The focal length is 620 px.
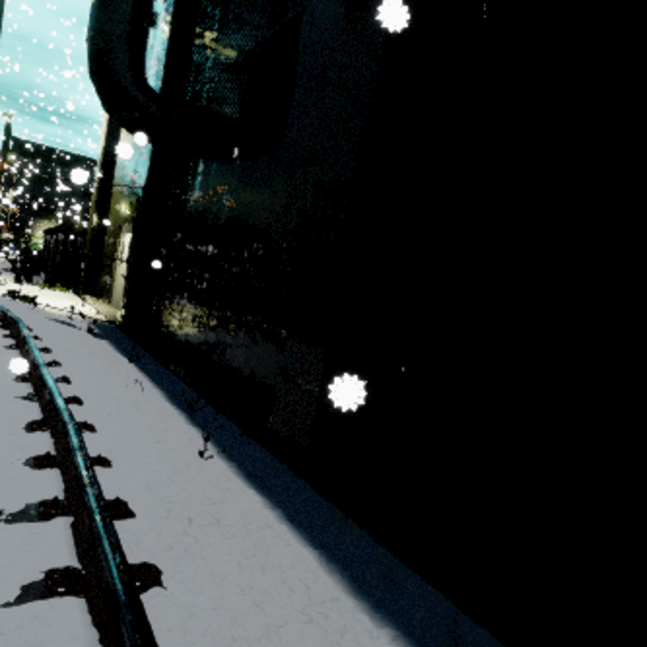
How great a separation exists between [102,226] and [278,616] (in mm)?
22363

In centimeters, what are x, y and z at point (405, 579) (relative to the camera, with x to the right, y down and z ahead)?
(48, 150, 345)

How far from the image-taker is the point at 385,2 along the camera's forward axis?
276 centimetres

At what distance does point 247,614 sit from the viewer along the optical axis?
263cm

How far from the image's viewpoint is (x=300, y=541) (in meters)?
3.79

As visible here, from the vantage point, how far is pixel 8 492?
3.68m

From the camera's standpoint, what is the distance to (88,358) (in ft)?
28.7

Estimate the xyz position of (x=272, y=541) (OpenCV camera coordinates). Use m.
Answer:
(-0.28, 1.29, 3.62)

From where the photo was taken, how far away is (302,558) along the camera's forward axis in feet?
11.4

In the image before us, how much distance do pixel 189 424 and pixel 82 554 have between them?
11.5 ft

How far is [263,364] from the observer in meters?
7.85

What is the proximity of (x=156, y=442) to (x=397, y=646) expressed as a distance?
3.07m

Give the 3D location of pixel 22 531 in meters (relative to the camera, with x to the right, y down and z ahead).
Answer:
(-1.44, 1.04, 3.21)

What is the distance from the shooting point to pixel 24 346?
8.23 m

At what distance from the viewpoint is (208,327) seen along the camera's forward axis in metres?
10.2
